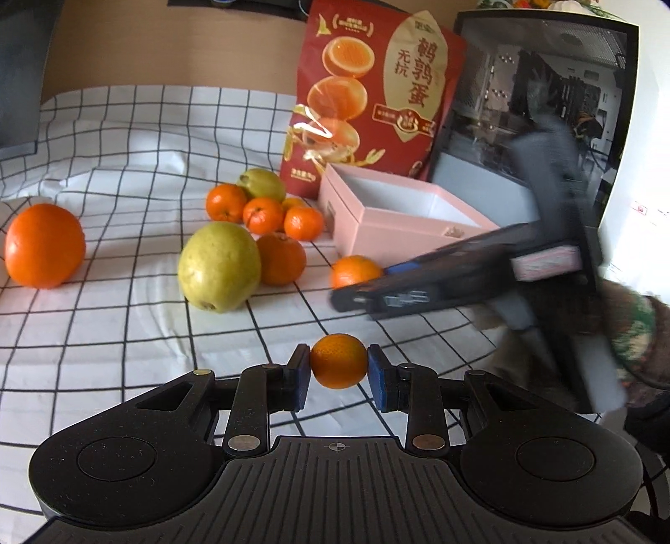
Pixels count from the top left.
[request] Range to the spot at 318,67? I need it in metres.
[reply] 0.390 m.
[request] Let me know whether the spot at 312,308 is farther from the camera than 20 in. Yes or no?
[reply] No.
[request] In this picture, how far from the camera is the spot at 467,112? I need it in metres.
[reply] 0.511 m.
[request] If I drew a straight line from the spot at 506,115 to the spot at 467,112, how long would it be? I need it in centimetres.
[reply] 11.4 cm.
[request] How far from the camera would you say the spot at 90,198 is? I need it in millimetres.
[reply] 307 mm.
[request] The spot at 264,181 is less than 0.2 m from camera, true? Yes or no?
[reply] No.
